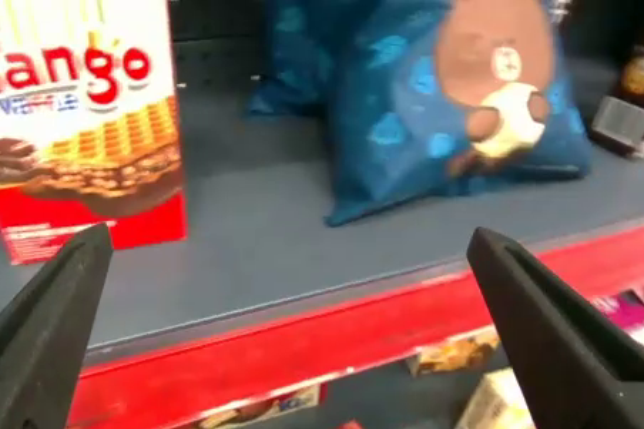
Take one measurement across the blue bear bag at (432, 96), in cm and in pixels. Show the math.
Real size ≈ 15.2 cm
Opposite edges: (329, 117), (566, 70)
Size in the image = √((566 − 329)² + (117 − 70)²) = 242 px
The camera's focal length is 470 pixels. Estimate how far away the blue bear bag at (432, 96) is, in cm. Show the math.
Distance from the camera = focal length × real size / size in the image = 470 × 15.2 / 242 = 29.5 cm
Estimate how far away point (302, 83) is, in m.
0.393
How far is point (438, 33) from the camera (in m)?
0.268
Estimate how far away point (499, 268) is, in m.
0.109
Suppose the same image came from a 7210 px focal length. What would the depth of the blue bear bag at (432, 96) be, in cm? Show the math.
Distance from the camera = focal length × real size / size in the image = 7210 × 15.2 / 242 = 452.9 cm
